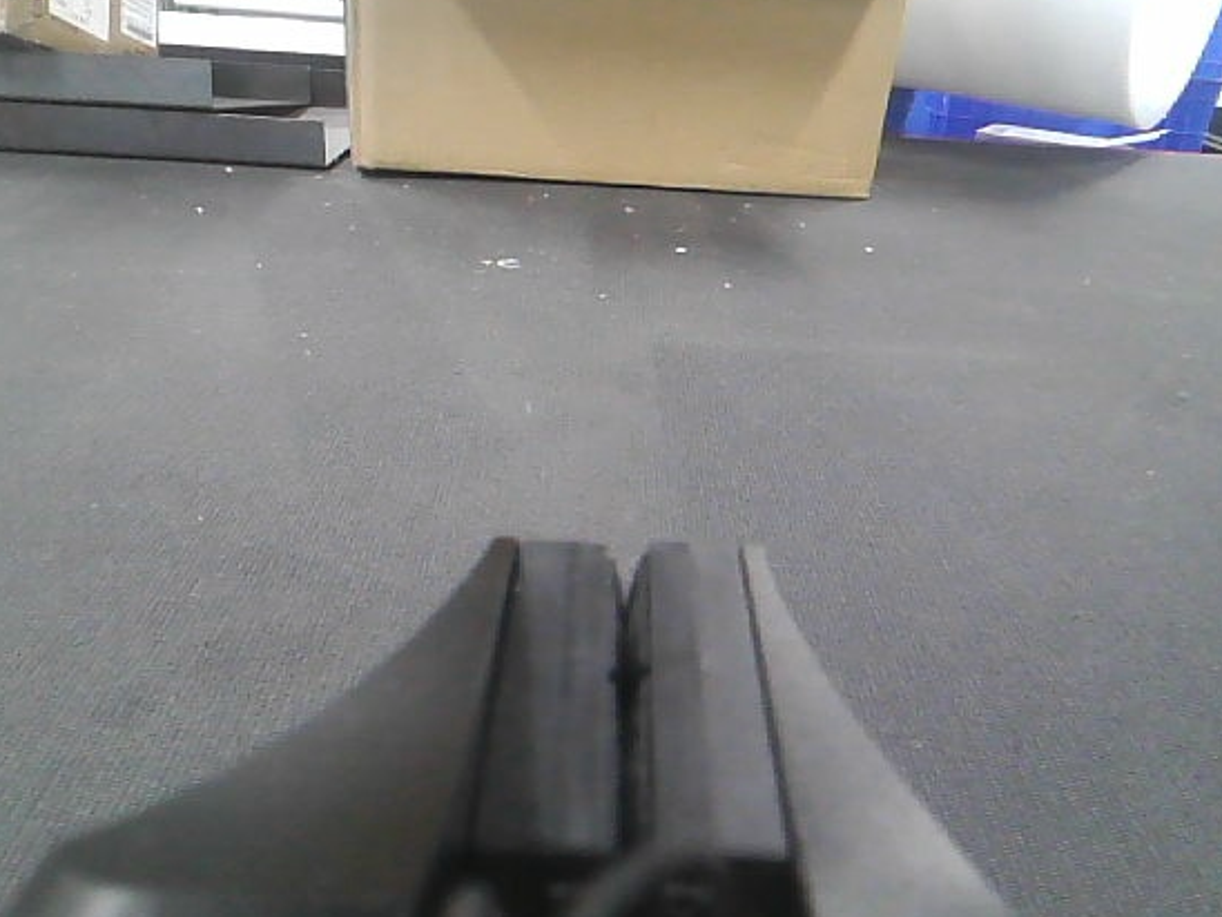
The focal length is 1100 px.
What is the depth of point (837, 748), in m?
0.083
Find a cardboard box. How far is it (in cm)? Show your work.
Position in the image: (580, 39)
Edge pixels: (351, 45), (897, 45)
Size in pixels = 897 - 351 = 546 px
True size ≈ 44.8 cm
Depth = focal length * true size / size in pixels = 1100 * 44.8 / 546 = 90.3 cm
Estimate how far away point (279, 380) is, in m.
0.517
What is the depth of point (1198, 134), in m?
1.604
